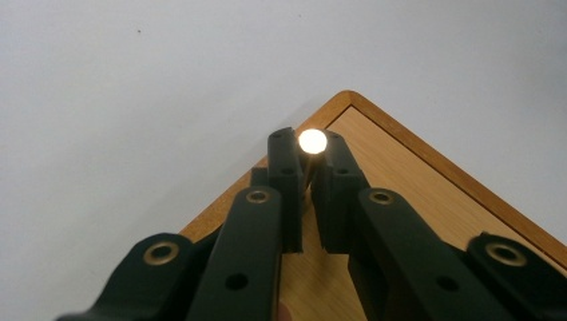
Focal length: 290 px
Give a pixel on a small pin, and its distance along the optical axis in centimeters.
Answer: (312, 141), 9.9 cm
